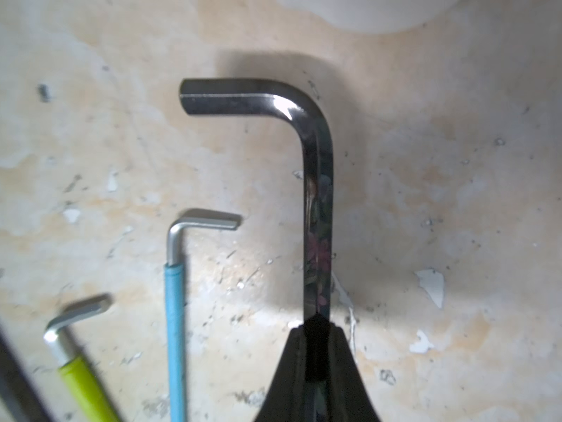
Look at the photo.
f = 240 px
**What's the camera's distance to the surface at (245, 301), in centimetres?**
11.1 centimetres

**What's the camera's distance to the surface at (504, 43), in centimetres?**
7.7 centimetres

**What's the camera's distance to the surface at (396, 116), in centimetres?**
8.7 centimetres

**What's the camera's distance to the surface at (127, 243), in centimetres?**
11.0 centimetres

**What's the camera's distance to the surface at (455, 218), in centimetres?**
9.3 centimetres

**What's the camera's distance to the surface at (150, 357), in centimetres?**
12.2 centimetres

